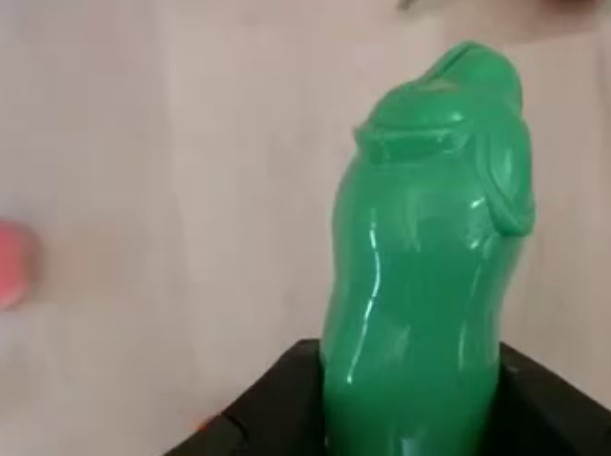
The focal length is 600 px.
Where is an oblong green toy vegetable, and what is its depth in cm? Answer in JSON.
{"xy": [433, 210], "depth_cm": 7.4}
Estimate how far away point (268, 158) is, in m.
0.198
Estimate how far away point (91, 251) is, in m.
0.205
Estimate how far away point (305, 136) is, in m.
0.196
